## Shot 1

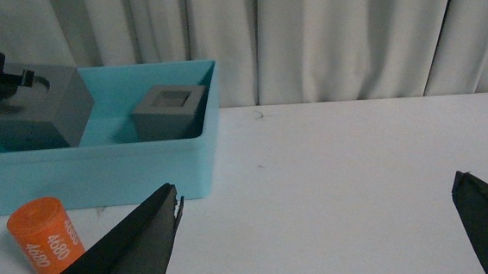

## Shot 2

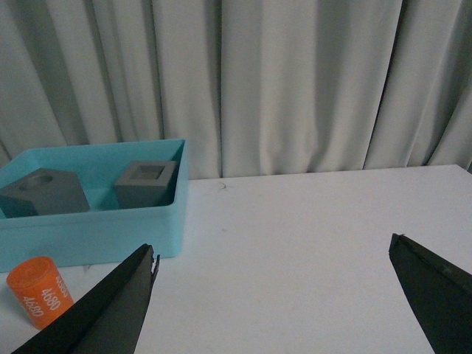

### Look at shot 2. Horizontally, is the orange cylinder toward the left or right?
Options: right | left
left

